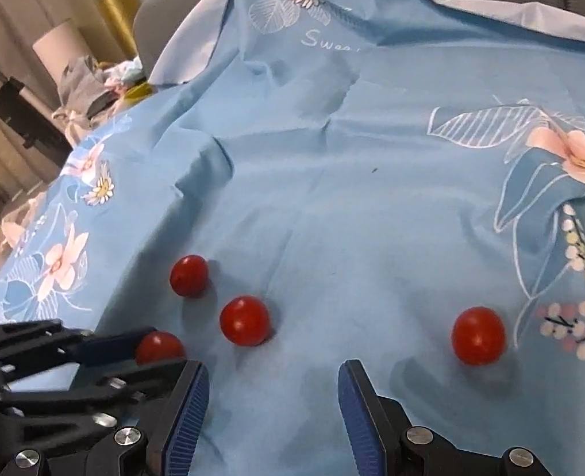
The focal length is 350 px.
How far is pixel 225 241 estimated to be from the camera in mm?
264

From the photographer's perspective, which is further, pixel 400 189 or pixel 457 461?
pixel 400 189

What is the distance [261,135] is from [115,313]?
0.614 ft

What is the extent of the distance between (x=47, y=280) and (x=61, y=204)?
12.5 centimetres

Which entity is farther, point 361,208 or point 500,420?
point 361,208

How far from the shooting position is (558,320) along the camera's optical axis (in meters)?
0.13

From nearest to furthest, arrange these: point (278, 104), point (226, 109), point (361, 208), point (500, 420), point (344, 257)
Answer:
1. point (500, 420)
2. point (344, 257)
3. point (361, 208)
4. point (278, 104)
5. point (226, 109)

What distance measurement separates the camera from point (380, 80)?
0.36m

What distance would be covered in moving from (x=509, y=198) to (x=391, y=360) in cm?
13.2

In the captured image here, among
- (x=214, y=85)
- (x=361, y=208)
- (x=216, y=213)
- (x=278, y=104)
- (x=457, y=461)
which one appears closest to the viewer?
(x=457, y=461)

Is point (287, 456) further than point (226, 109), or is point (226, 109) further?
point (226, 109)

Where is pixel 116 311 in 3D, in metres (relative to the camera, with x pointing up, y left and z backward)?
(-0.047, 0.117, -0.212)

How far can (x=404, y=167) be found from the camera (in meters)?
0.26

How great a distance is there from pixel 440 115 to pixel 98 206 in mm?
352

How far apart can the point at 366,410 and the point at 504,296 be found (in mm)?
128

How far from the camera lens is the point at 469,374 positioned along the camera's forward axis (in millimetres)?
147

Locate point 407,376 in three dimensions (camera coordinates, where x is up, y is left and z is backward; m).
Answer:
(-0.067, -0.057, -0.158)

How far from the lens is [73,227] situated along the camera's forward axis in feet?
1.13

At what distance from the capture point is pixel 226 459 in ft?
0.49

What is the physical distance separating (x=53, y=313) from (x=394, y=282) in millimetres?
293

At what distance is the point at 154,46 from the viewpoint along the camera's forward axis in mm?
579

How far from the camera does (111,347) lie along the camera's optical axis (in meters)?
0.18

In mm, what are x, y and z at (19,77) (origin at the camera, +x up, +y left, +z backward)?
(739, 1146, -1072)
